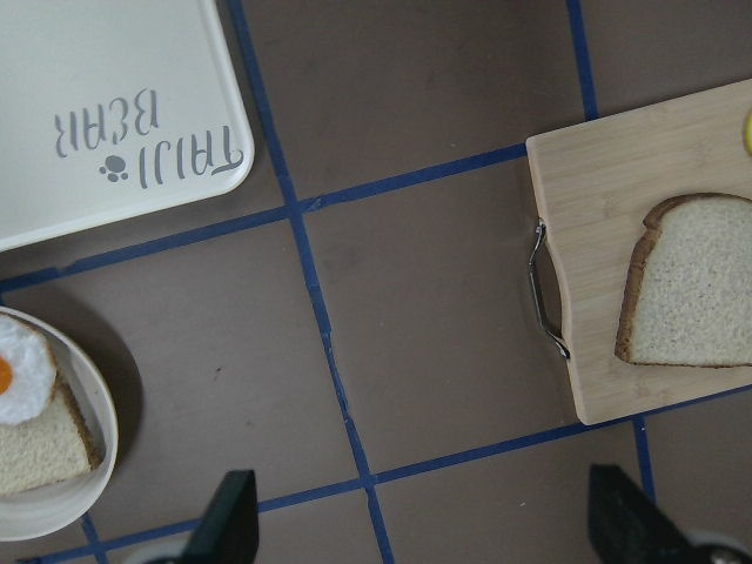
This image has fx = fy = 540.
Q1. The plate near 32,514 is where the bread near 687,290 has to end up. Which way does it move, left or right?
A1. left

Q2. For the tray near 126,122 to end up at the bread, does it shift right or left?
A2. right

Q3. Moving the gripper 20 inches ahead, are its fingertips left short of the bread? Return a boolean.
A3. False

Q4. In the image, is the tray near 126,122 down or up with respect to the plate near 32,514?
A4. up

Q5. With respect to the plate near 32,514, does the bread appear down or up in the frame?
A5. up

